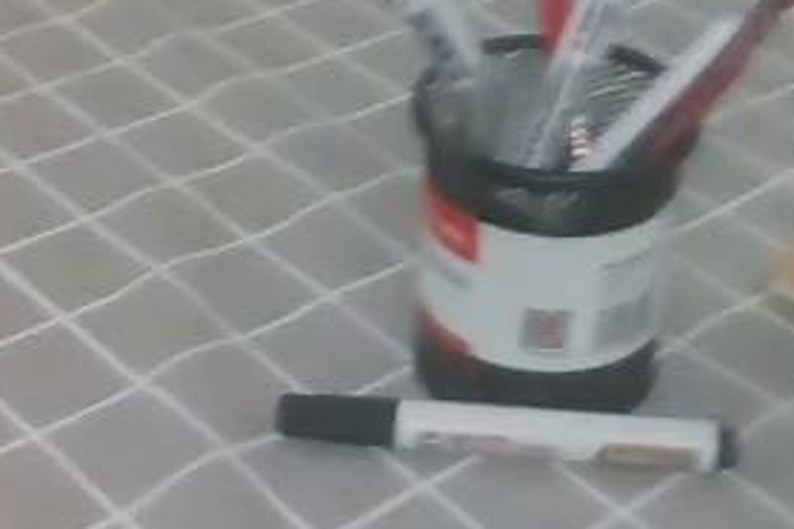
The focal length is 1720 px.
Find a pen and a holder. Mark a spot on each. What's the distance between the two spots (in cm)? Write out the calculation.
Pen: at (506, 430), depth ≈ 51.9 cm
Holder: at (541, 261), depth ≈ 50.0 cm
Offset across the image ≈ 5.2 cm
Depth offset = 51.9 - 50.0 = 1.9 cm
Straight-line distance = √(offset across the image² + depth offset²) = √(5.2² + 1.9²) = 5.5 cm
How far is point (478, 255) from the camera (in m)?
0.508
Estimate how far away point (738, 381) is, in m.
0.564
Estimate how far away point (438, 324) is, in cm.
53.4
